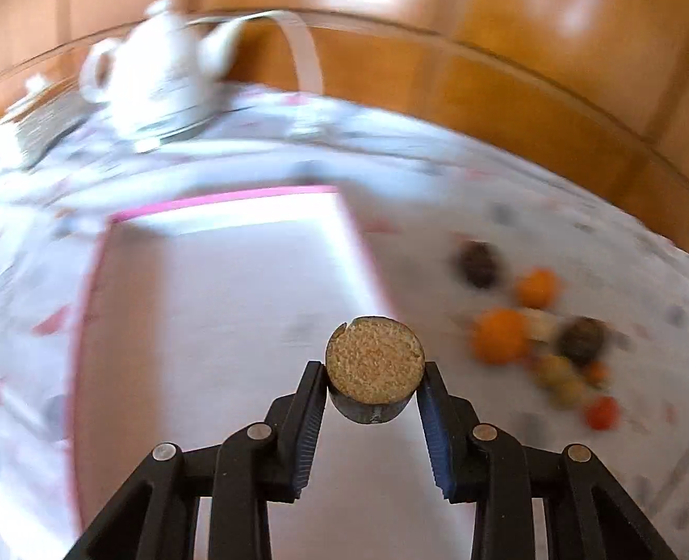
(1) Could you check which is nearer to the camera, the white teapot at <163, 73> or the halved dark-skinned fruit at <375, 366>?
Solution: the halved dark-skinned fruit
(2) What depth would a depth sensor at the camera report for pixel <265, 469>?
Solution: 0.066 m
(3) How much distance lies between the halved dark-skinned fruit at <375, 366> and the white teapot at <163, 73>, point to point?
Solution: 0.388 m
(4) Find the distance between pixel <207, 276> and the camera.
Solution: 0.218 m
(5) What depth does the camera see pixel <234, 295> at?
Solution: 0.212 m
